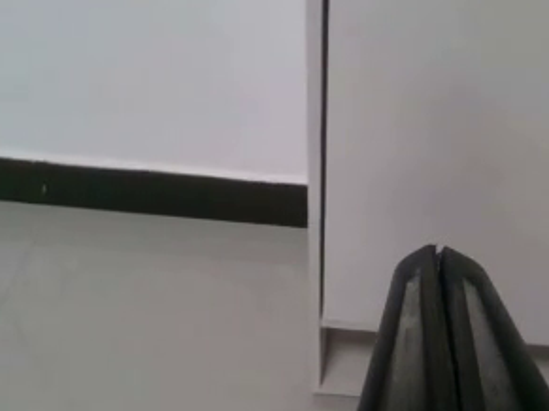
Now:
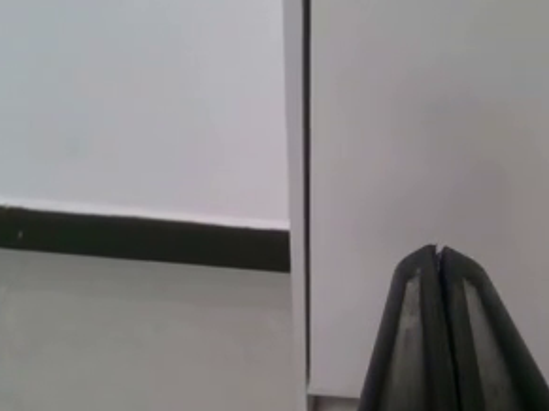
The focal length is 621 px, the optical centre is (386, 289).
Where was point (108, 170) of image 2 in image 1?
[130, 125]
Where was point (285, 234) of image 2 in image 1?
[303, 188]
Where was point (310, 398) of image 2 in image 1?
[323, 331]
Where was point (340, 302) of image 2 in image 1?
[356, 227]
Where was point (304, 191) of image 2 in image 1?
[327, 112]
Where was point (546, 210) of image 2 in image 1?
[544, 132]
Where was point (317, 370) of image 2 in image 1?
[331, 305]
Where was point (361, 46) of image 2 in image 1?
out of view
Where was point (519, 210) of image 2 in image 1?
[520, 132]
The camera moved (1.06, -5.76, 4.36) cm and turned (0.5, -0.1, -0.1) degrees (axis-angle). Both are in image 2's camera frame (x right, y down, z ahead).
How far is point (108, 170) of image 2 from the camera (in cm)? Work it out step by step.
Match in image 1: (130, 125)
Lens distortion: small
Corrected for the turn = (130, 125) rotated by (-0.5, 0.1, 0.1) degrees = (132, 130)
Parallax in y = 130 − 170 = -40 px
Pixels from centre = 130 − 289 = -159 px
Depth = (focal length × move down − pixels from centre × move ahead) / parallax = (621 × (-5.76) − (-159) × 4.36) / (-40) = (-3576.96 − (-693.24)) / (-40) = -2883.72 / (-40) = 72.1 cm
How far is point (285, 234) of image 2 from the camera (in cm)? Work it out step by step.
Match in image 1: (303, 188)
Lens distortion: small
Corrected for the turn = (303, 188) rotated by (-0.5, 0.1, 0.1) degrees = (304, 193)
Parallax in y = 193 − 234 = -41 px
Pixels from centre = 193 − 289 = -96 px
Depth = (focal length × move down − pixels from centre × move ahead) / parallax = (621 × (-5.76) − (-96) × 4.36) / (-41) = (-3576.96 − (-418.56)) / (-41) = -3158.4 / (-41) = 77.0 cm
